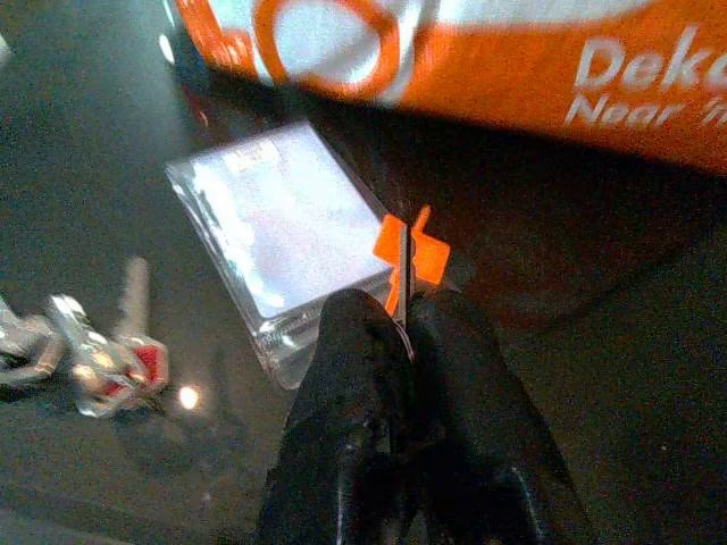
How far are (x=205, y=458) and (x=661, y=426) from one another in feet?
0.440

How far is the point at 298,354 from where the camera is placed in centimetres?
13.6

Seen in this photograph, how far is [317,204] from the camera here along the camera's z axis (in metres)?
0.162

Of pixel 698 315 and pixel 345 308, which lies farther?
pixel 698 315

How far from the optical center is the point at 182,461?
0.405ft

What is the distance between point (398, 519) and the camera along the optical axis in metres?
0.060

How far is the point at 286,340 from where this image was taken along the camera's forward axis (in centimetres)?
13.7

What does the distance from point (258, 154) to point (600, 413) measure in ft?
0.470

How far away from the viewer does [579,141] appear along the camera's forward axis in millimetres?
167

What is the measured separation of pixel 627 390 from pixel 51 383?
17.0cm

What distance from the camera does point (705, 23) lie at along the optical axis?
0.393 ft

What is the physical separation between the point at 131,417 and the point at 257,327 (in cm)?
4.1

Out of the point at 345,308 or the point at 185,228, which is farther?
the point at 185,228

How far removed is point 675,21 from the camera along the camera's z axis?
121mm

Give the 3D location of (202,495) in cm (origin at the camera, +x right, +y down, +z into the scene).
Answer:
(-4.2, 6.0, 12.0)

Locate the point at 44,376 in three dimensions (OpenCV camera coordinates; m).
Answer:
(-0.088, 0.030, 0.127)

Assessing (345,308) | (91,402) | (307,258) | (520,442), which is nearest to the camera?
(520,442)

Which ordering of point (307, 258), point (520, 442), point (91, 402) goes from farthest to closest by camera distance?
point (307, 258)
point (91, 402)
point (520, 442)

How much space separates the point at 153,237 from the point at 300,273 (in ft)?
0.167

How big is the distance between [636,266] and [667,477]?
70mm

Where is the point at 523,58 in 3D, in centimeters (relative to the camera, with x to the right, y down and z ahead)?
(4.8, -6.3, 13.8)

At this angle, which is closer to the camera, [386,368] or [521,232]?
[386,368]

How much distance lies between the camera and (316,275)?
14.7 centimetres
